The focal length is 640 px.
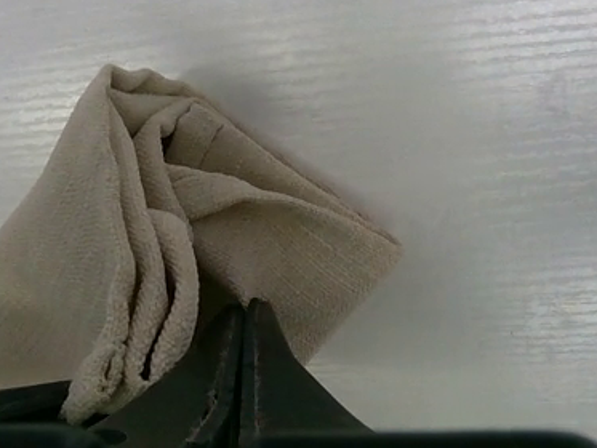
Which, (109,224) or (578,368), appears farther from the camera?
(578,368)

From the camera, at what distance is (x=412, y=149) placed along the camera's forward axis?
16.6 cm

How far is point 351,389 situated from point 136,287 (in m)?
0.08

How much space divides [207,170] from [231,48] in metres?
0.03

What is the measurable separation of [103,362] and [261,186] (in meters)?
0.07

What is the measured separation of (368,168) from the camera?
0.17m

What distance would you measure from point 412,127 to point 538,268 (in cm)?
4.9

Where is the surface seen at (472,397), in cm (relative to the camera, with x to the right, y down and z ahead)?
(4.8, 4.8, 17.6)

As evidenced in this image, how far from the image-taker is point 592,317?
16.7 cm

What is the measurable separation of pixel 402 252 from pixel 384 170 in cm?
2.2

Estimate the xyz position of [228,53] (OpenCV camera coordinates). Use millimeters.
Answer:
(-19, -45, 169)

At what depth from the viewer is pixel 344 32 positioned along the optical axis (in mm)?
163

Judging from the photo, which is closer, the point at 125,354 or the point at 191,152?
the point at 125,354

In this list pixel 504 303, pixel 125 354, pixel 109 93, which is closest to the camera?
pixel 125 354

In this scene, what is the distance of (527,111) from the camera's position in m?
0.16

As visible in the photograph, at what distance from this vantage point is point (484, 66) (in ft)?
0.52

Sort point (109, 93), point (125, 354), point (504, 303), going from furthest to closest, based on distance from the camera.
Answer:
point (504, 303), point (109, 93), point (125, 354)

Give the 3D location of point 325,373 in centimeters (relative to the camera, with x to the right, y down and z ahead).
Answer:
(0.8, 4.3, 18.2)

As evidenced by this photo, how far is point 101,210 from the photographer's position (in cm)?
13.9

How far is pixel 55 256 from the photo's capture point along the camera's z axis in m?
0.15

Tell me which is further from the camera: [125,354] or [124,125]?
[124,125]

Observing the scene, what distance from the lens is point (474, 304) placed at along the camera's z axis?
0.17m

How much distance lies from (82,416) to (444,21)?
4.83 inches
